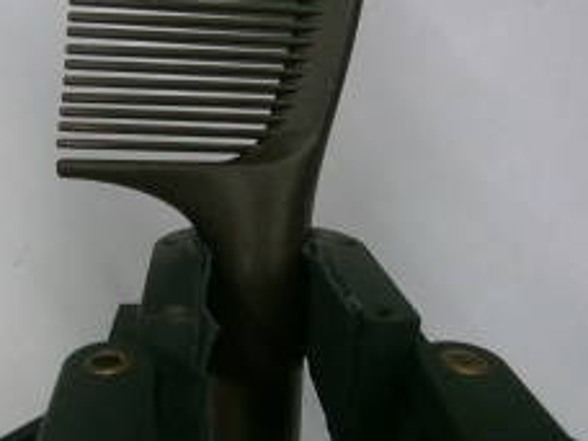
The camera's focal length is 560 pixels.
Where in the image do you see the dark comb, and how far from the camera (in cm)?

x=241, y=99, 9.3 cm

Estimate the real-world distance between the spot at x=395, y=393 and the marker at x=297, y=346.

Can't see any marker.

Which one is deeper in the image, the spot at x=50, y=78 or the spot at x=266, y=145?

The spot at x=50, y=78.

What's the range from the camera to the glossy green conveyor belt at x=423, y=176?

No glossy green conveyor belt in this image.

